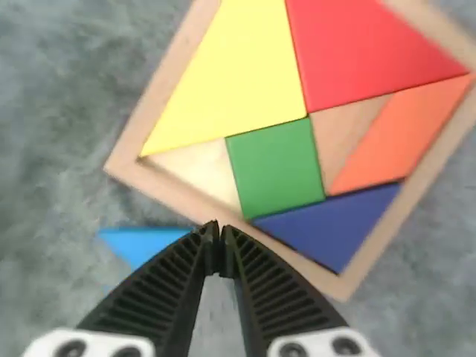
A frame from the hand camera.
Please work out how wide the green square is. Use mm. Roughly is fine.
37mm
